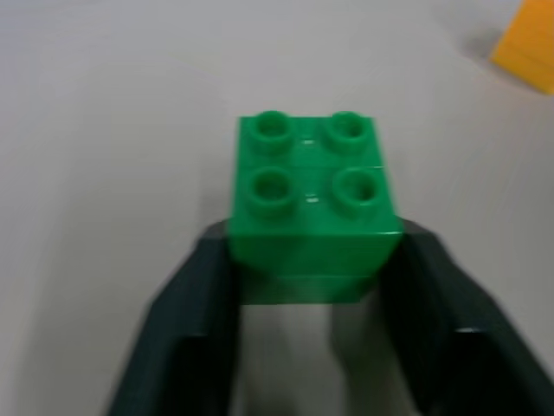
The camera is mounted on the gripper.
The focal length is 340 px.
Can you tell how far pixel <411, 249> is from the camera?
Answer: 8 centimetres
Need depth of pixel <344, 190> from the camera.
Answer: 7 centimetres
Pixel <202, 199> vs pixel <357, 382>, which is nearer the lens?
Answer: Pixel <357, 382>
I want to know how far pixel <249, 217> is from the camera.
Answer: 7 centimetres
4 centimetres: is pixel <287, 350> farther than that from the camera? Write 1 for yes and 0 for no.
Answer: 1
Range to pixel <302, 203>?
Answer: 7 centimetres
